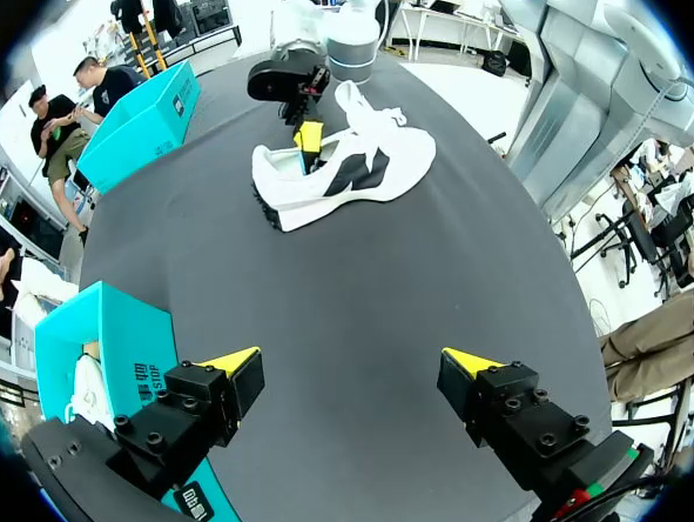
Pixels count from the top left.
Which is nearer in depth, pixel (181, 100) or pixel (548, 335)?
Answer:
pixel (548, 335)
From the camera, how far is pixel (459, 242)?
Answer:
0.335 meters
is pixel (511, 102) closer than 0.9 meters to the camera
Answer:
no
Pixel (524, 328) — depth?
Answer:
0.280 meters
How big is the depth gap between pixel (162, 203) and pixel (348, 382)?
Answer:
0.112 meters
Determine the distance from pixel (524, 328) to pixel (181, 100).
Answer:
0.882 meters
